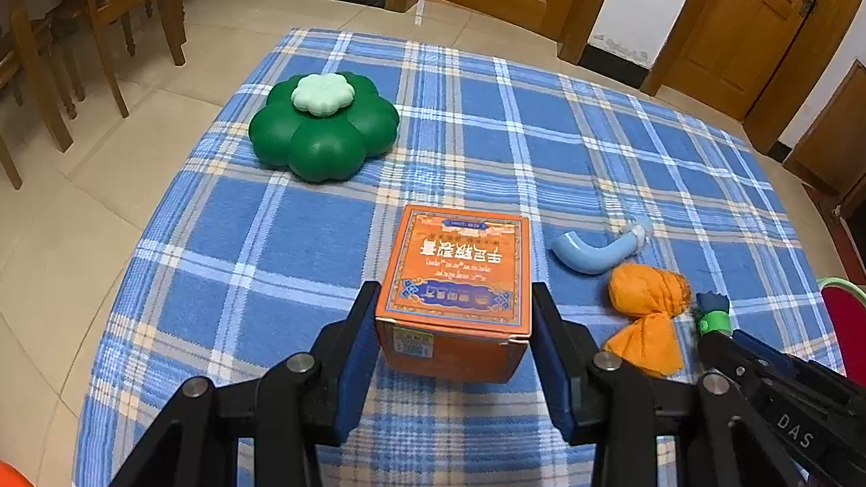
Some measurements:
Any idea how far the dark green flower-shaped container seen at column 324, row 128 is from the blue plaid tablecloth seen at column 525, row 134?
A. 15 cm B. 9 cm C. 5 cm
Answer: A. 15 cm
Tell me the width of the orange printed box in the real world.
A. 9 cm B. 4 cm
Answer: B. 4 cm
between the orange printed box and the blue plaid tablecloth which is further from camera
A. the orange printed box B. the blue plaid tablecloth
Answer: B. the blue plaid tablecloth
